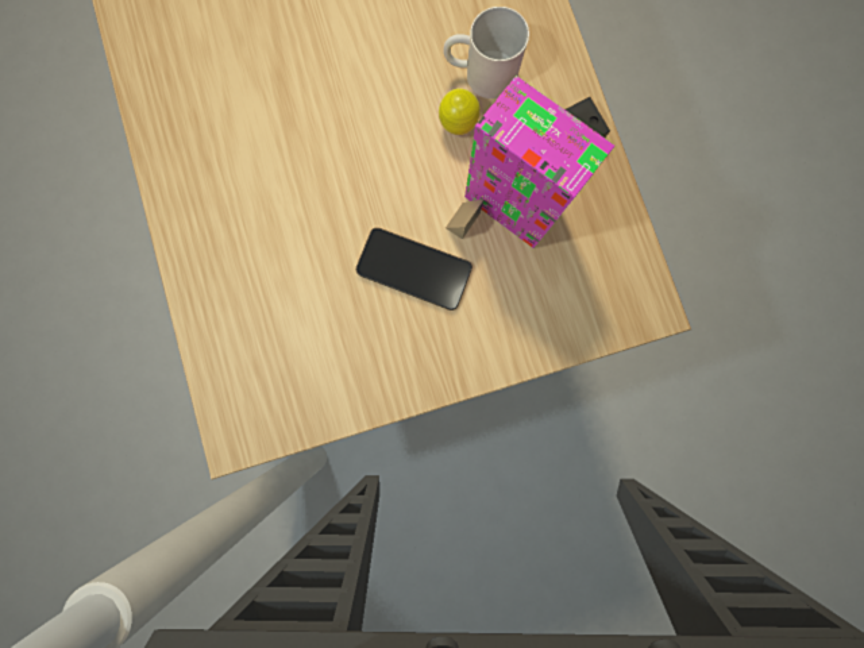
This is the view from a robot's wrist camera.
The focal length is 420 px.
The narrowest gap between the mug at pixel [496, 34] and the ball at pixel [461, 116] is 2.4 cm.
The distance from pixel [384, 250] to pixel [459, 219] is 11.1 cm.
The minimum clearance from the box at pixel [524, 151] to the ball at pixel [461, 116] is 4.6 cm.
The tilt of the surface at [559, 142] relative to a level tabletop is 0°.
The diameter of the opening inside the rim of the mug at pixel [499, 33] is 7.1 cm.
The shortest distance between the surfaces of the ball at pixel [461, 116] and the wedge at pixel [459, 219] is 9.1 cm.
